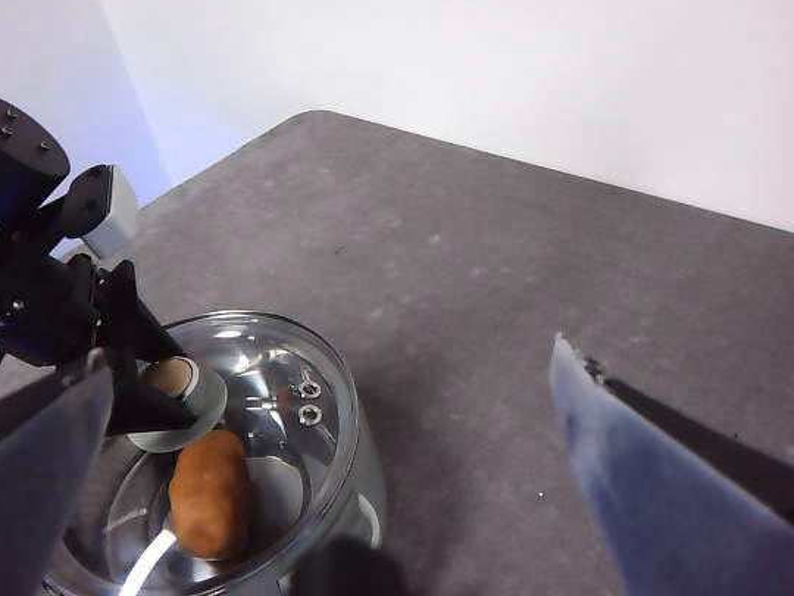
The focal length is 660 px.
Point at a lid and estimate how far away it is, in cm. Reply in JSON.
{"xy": [288, 383], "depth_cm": 53.4}
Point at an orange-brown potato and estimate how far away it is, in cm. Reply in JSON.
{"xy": [210, 489], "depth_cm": 46.2}
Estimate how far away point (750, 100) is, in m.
0.67
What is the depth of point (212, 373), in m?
0.46
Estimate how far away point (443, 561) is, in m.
0.50
